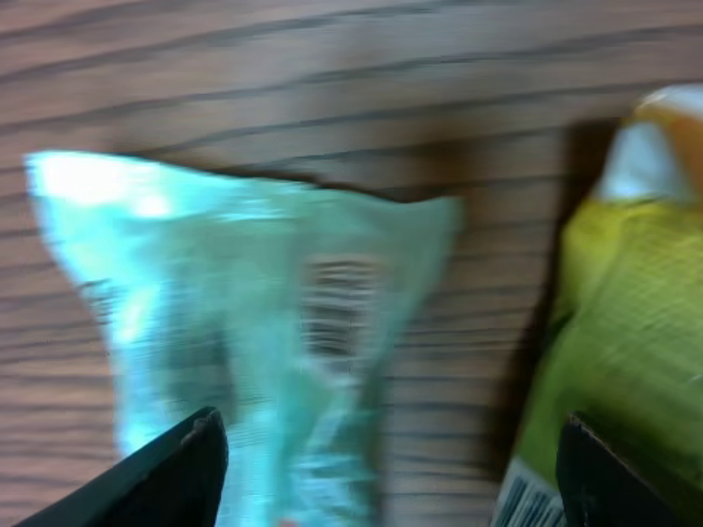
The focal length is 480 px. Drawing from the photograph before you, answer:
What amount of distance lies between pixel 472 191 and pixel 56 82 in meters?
0.100

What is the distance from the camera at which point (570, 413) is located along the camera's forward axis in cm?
8.9

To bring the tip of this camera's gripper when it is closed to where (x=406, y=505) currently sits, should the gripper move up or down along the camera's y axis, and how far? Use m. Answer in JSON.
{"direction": "down", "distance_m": 0.038}

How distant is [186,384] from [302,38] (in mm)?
86

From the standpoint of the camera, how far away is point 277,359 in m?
0.122

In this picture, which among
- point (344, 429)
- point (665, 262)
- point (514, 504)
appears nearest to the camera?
point (665, 262)

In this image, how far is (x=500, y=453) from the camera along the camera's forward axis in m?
0.133

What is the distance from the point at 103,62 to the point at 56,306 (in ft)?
0.210

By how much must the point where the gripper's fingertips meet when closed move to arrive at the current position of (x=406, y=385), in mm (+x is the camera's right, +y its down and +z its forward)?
(8, -1, 35)

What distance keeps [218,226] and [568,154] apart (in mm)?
84

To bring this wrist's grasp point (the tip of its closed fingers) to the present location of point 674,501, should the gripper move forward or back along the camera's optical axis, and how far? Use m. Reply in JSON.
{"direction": "back", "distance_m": 0.038}

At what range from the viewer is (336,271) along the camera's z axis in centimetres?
11.5

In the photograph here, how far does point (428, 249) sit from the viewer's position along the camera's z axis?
117 mm

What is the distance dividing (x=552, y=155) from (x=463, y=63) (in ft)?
0.099

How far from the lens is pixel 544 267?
0.383ft

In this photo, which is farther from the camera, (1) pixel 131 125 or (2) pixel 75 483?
(2) pixel 75 483

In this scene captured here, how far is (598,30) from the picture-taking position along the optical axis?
3.97 inches

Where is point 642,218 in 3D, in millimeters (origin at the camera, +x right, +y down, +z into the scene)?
(57, -9, 88)

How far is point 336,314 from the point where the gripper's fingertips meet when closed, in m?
0.034

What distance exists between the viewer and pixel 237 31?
0.108 metres

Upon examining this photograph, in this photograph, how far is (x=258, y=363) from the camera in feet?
0.398

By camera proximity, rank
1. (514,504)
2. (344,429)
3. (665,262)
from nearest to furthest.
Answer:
(665,262) → (514,504) → (344,429)

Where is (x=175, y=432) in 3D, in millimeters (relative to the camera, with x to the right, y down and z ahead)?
(-30, 29, 83)

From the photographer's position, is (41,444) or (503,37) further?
(41,444)

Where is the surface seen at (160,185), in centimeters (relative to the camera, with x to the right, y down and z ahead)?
(-4.4, -1.8, 11.4)
